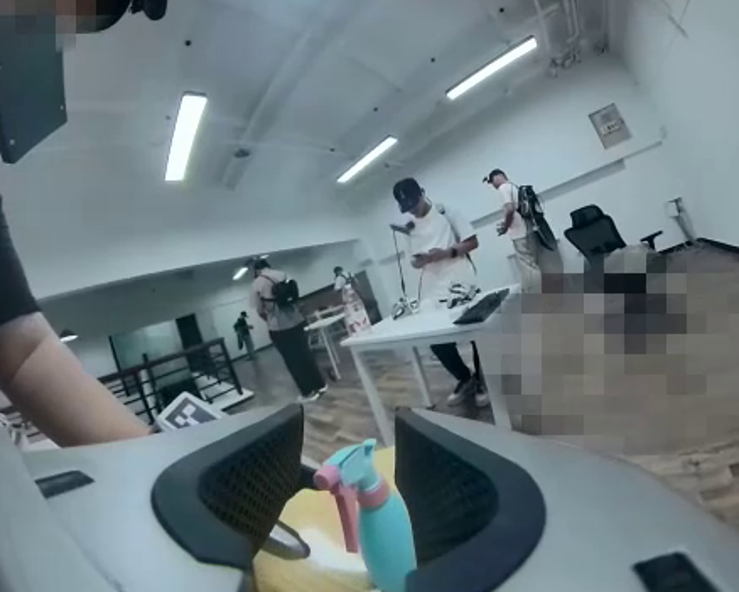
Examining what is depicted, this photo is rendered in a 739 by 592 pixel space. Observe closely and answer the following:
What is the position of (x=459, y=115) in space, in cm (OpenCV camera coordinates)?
(173.7, -331.0, 399.4)

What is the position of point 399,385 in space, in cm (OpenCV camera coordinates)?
(33.1, 98.4, 274.0)

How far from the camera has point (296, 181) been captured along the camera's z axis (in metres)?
5.125

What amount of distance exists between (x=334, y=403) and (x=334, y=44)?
402.0 cm

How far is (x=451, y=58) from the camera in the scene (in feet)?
8.952

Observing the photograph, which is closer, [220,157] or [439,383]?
[439,383]

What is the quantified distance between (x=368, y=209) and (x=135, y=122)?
5073 mm

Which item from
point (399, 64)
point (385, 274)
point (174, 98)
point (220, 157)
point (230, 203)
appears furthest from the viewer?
point (385, 274)

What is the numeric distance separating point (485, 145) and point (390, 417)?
4.782 meters

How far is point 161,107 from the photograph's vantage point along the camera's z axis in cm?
211.0

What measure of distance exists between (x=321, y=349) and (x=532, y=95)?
6271mm

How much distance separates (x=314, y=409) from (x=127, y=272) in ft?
11.303

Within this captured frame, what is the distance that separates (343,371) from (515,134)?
5.049m

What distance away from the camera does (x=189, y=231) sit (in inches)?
143.07

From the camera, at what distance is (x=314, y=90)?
287.0 centimetres

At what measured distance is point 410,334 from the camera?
1244 millimetres

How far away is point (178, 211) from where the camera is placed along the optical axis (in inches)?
137.40

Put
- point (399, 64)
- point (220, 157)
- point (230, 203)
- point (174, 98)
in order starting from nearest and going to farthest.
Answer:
point (174, 98) → point (399, 64) → point (220, 157) → point (230, 203)

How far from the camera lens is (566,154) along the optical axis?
3.382 metres

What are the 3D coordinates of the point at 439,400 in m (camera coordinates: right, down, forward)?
(0.615, 0.911, 2.128)

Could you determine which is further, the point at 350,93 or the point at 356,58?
the point at 350,93

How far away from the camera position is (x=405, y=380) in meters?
2.820
